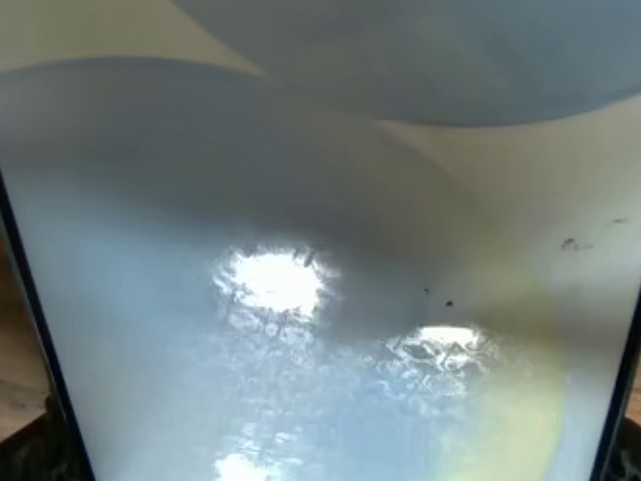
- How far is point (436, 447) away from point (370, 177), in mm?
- 40 millimeters.
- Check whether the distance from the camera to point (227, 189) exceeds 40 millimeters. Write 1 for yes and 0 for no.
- 1
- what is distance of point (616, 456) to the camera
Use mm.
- 85 millimeters.
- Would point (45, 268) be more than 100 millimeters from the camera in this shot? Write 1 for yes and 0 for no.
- 0
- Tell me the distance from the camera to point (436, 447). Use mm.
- 84 millimeters.
